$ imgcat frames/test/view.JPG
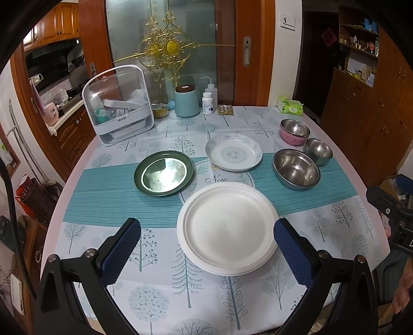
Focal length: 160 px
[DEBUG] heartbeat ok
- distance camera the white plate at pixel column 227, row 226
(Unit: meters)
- About 0.34 metres
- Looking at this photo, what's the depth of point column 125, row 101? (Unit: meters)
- About 0.50 metres
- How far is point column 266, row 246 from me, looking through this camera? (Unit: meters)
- About 0.30 metres
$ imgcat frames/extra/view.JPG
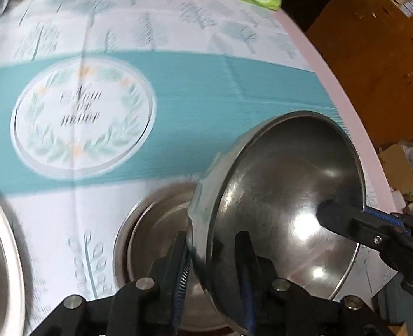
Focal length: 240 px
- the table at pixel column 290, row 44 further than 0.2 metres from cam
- Yep
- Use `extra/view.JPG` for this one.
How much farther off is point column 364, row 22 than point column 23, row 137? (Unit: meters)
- About 1.10 metres
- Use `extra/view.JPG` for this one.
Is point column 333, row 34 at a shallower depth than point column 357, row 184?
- Nope
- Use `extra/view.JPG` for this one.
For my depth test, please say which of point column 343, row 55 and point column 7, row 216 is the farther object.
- Point column 343, row 55
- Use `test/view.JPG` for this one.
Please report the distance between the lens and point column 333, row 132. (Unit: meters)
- About 1.57 metres
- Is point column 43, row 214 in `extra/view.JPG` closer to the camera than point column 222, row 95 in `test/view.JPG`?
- Yep
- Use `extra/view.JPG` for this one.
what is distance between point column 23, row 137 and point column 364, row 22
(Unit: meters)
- About 2.17 metres
